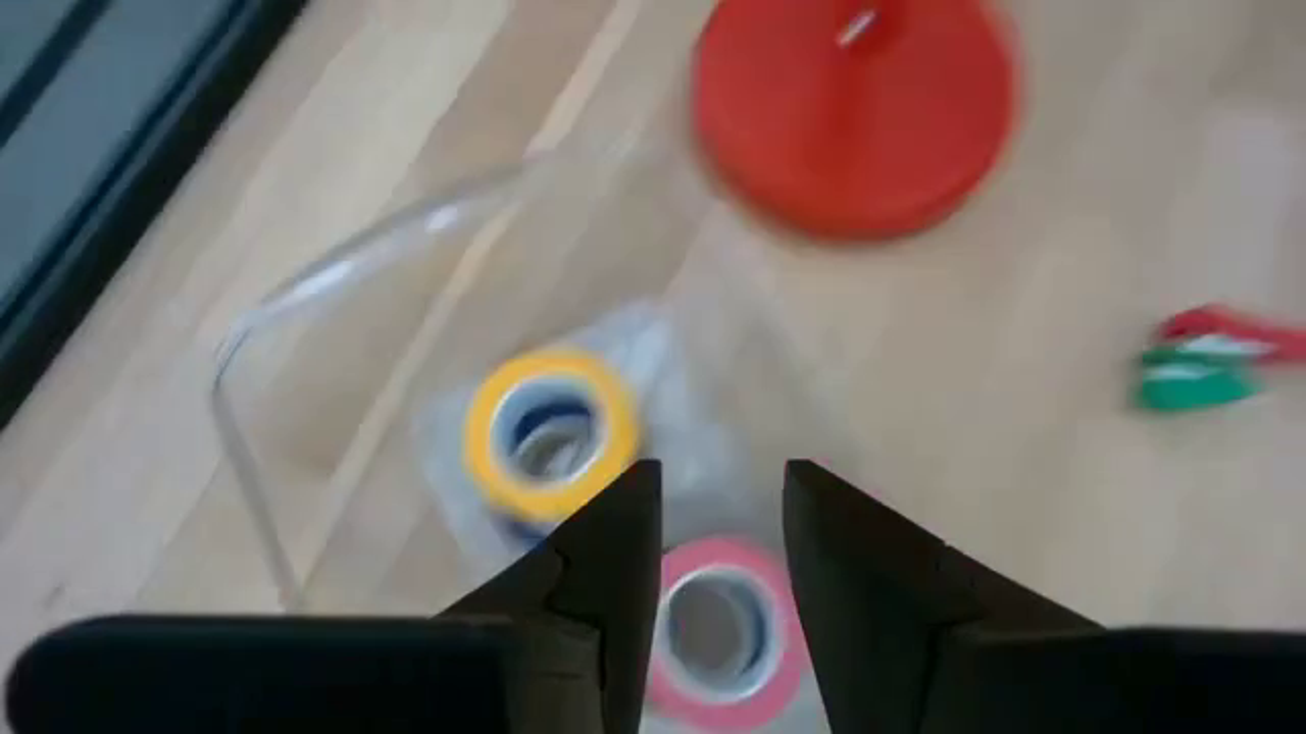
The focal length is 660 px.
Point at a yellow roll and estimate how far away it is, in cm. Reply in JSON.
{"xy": [537, 500], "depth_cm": 23.2}
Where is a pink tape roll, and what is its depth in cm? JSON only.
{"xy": [723, 561], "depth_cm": 23.1}
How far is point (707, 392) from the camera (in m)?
0.294
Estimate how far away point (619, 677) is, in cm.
6.8
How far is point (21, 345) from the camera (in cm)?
29.9
